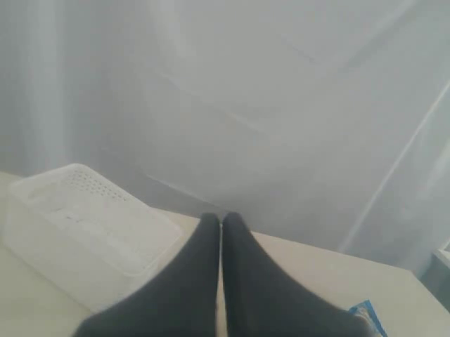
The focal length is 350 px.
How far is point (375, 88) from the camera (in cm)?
102.1
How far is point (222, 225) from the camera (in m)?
0.109
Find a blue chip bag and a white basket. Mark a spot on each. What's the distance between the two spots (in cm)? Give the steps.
Blue chip bag: pixel (363, 310), depth ≈ 61.9 cm
White basket: pixel (93, 238), depth ≈ 59.7 cm
Difference across the image ≈ 48.9 cm
Depth difference = 61.9 - 59.7 = 2.2 cm
Straight-line distance = √(difference across the image² + depth difference²) = √(48.9² + 2.2²) = 48.9 cm
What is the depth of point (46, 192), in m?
0.578
